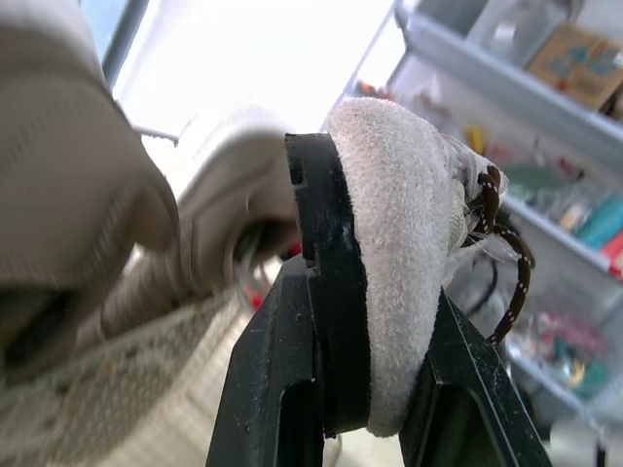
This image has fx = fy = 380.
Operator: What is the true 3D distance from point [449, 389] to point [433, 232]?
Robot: Around 1.0in.
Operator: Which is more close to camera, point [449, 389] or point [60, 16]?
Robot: Going with point [449, 389].
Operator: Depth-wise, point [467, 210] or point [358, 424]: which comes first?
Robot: The closer one is point [358, 424].
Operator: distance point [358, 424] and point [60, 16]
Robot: It comes to 5.3in.
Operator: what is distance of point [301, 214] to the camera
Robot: It's roughly 2.5in from the lens.
